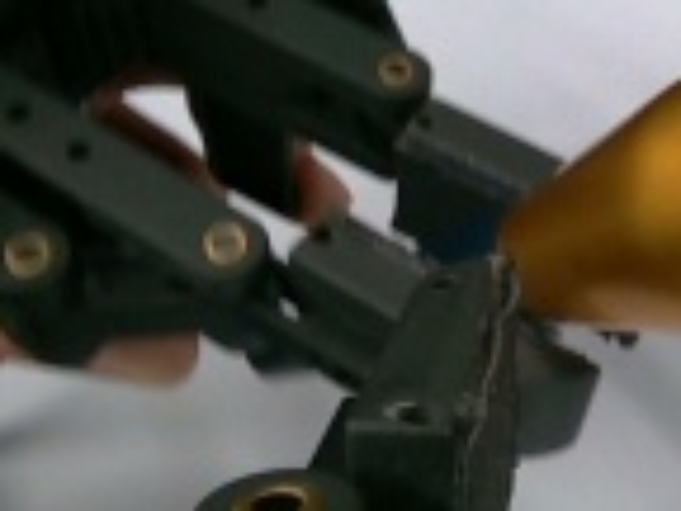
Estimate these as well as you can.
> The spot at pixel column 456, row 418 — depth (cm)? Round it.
7cm
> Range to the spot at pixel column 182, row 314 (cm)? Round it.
14cm
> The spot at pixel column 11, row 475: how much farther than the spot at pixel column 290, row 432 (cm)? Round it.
6cm
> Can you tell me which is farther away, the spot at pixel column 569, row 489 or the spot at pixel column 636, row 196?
the spot at pixel column 569, row 489
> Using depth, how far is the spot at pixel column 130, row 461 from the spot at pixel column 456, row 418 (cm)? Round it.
24cm
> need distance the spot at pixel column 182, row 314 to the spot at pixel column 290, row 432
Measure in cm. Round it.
14cm
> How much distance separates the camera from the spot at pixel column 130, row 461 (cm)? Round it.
30cm
